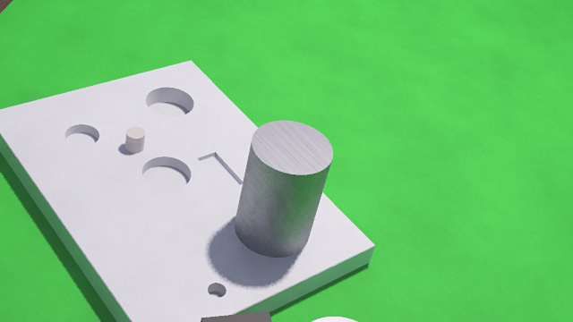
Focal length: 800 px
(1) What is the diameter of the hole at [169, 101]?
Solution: 0.033 meters
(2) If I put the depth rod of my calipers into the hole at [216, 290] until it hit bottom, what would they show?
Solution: 0.007 meters
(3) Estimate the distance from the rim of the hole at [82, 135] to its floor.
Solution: 0.007 meters
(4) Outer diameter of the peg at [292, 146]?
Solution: 0.045 meters
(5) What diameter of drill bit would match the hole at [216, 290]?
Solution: 0.010 meters
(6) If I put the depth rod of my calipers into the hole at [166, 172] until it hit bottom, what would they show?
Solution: 0.008 meters
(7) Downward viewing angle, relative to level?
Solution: 40°
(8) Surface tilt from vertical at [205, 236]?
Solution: 90°
